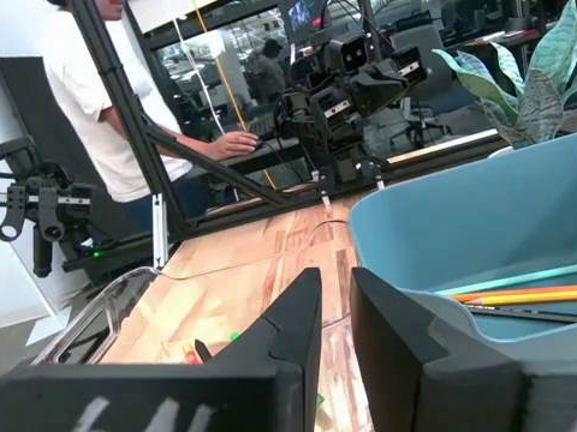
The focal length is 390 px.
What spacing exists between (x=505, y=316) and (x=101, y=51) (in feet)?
2.440

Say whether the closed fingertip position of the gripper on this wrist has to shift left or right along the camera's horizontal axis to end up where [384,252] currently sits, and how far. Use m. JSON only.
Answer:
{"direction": "right", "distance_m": 0.076}

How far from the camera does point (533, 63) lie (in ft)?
1.579

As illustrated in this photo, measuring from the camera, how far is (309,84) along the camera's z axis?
0.658 meters

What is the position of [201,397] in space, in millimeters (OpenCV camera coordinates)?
(-8, 16, 35)

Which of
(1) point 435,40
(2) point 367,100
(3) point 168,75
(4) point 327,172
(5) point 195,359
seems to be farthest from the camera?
(3) point 168,75

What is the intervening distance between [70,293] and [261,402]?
11.612 ft

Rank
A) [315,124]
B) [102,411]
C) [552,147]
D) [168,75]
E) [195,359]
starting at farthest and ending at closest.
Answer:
[168,75] → [315,124] → [195,359] → [552,147] → [102,411]

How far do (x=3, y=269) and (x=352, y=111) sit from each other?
312.3cm

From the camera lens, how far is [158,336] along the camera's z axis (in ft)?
1.606

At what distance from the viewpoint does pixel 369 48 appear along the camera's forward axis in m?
0.575

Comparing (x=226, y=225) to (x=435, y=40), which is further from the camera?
(x=435, y=40)

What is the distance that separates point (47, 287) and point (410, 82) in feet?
10.408

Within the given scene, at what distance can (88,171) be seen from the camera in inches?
121.97

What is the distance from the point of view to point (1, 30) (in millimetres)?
2949

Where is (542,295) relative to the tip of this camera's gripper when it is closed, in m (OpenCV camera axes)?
(0.212, 0.052, 0.228)

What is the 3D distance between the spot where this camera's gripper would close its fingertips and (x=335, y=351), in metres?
0.282

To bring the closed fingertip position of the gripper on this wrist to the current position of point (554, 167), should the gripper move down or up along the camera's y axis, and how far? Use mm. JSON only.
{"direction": "up", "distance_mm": 65}

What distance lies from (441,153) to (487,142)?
9.0 centimetres

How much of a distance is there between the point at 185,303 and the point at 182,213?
0.986 ft

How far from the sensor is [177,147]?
2.485ft

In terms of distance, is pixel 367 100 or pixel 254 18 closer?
pixel 367 100

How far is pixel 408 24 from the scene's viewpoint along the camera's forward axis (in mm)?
3643

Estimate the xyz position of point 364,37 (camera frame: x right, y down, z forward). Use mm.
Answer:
(113, -263, 571)

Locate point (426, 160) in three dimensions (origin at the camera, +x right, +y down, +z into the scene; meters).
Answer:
(0.277, -0.112, 0.775)

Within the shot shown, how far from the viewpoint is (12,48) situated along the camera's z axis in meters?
3.001

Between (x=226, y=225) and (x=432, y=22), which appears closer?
(x=226, y=225)
